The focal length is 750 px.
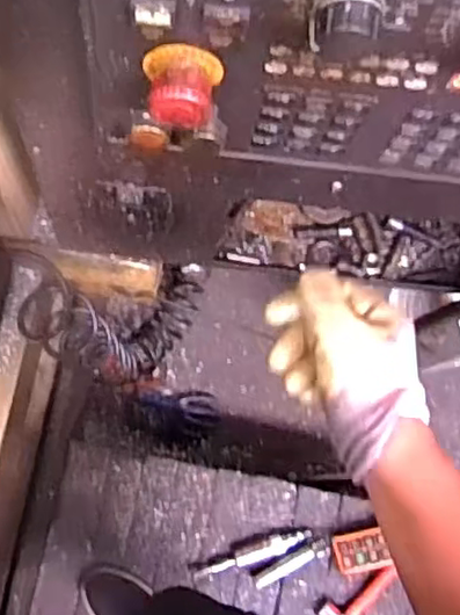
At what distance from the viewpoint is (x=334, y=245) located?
3.025ft

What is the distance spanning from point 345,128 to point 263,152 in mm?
67

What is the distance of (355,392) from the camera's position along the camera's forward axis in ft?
1.636

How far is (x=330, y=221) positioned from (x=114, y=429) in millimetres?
974

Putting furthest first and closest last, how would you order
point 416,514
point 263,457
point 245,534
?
point 263,457 > point 245,534 > point 416,514

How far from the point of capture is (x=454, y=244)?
0.954 m

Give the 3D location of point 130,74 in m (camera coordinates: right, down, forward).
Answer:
(-0.065, -0.148, 0.480)

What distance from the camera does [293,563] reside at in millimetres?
1435

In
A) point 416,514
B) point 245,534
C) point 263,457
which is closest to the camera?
point 416,514

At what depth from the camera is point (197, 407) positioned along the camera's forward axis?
1.831 metres

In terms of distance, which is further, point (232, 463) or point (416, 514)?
point (232, 463)

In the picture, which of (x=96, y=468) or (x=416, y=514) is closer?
(x=416, y=514)

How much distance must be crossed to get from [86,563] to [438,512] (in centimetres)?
109.7

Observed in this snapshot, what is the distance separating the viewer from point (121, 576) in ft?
4.475

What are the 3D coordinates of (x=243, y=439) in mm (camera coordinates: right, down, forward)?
(29, 315, 1773)

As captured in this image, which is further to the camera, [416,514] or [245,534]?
[245,534]

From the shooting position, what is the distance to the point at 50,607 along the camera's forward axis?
139.5 cm

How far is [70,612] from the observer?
55.03 inches

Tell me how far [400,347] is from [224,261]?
1.399 feet

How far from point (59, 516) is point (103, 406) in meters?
0.365

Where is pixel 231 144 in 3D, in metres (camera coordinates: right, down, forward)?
(-0.001, -0.117, 0.552)

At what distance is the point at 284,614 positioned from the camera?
1447 mm

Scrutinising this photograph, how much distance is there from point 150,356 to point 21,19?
1.357 metres
